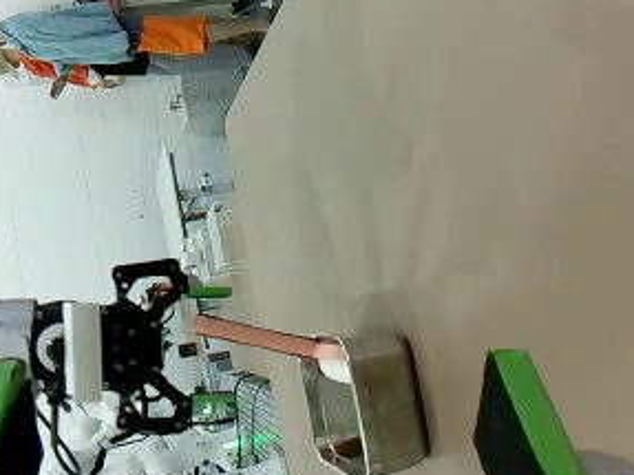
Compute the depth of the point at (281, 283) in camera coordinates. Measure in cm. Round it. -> Roughly 107 cm.
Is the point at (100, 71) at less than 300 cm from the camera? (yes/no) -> No.
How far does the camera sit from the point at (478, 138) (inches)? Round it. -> Roughly 19 in.
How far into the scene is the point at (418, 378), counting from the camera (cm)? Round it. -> Roughly 63 cm.
